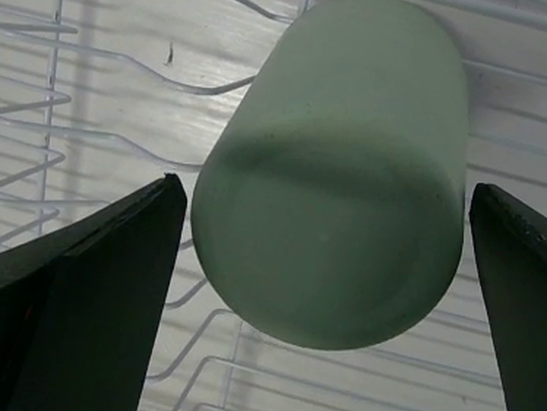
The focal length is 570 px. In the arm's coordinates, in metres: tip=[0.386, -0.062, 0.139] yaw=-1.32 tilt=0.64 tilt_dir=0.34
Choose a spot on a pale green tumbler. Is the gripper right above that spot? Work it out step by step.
Pale green tumbler: at (329, 198)
Where the gripper would land: (326, 193)
Offset right in the image ≈ 0.004 m
Offset up in the image ≈ 0.009 m
Image right, in the arm's axes = (cos(yaw), sin(yaw)) = (cos(-1.32), sin(-1.32)) = (0.248, -0.969)
Image up, in the arm's axes = (-sin(yaw), cos(yaw)) = (0.969, 0.248)
Move = offset right · image right + offset up · image up = 0.004 · (0.248, -0.969) + 0.009 · (0.969, 0.248) = (0.010, -0.002) m
Goal = tip + move = (0.386, -0.062) + (0.010, -0.002) = (0.396, -0.064) m
Distance to move = √(0.010² + (-0.002)²) = 0.010 m
Lined up (within 0.02 m)? 0.010 < 0.02, so yes
